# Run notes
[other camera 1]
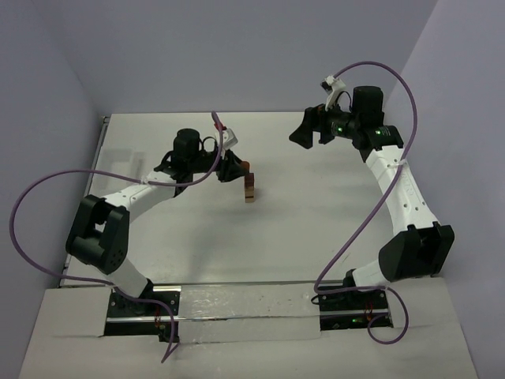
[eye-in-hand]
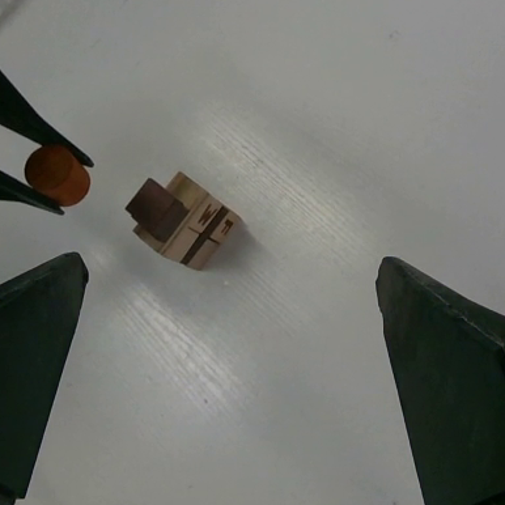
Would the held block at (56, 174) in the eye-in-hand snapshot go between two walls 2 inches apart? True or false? true
